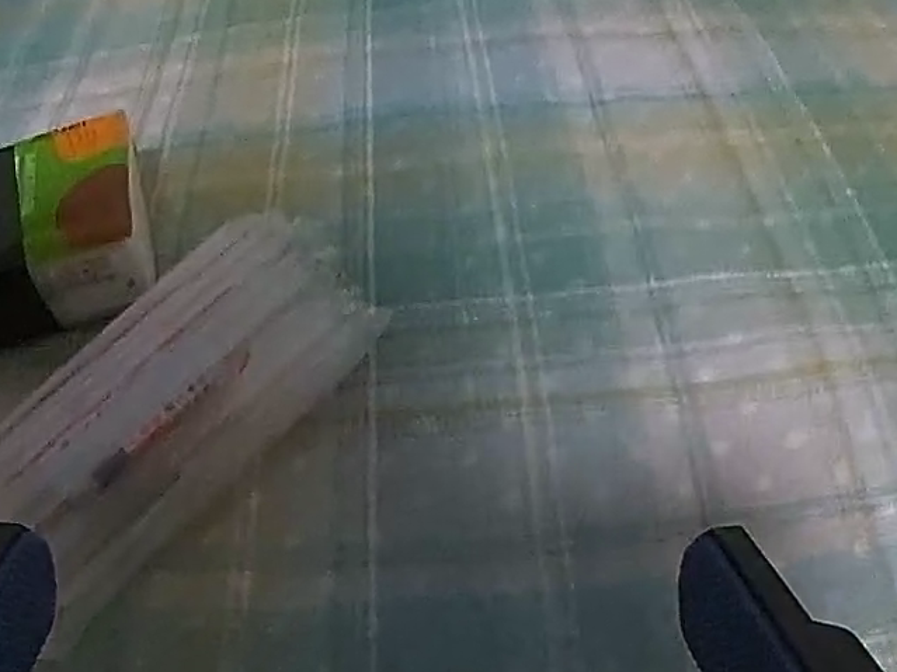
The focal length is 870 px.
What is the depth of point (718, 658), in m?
0.098
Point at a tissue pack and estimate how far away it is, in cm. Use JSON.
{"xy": [14, 249], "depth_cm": 18.9}
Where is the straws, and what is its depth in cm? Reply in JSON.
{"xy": [148, 400], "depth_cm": 16.2}
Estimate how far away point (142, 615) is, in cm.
15.1
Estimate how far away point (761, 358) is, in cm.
16.9
